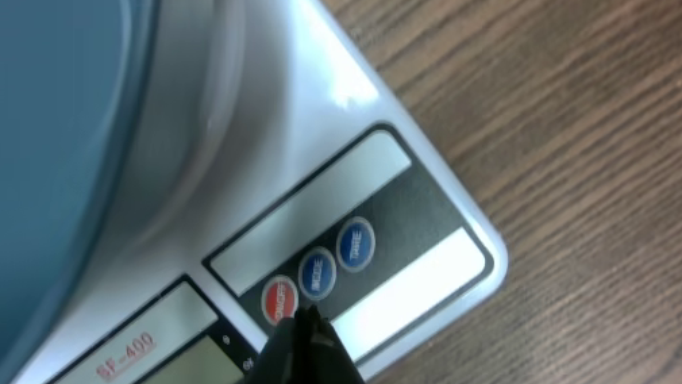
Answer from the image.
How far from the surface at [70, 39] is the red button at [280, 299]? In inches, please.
Estimated: 3.6 inches.
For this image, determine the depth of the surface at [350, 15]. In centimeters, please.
Around 13.9 centimeters.
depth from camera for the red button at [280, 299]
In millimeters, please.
Estimated at 130 millimeters.
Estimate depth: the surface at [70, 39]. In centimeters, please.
Its depth is about 10.9 centimeters.
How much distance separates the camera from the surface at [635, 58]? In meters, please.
The surface at [635, 58] sits about 0.137 meters away.
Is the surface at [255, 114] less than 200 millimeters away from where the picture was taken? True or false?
True
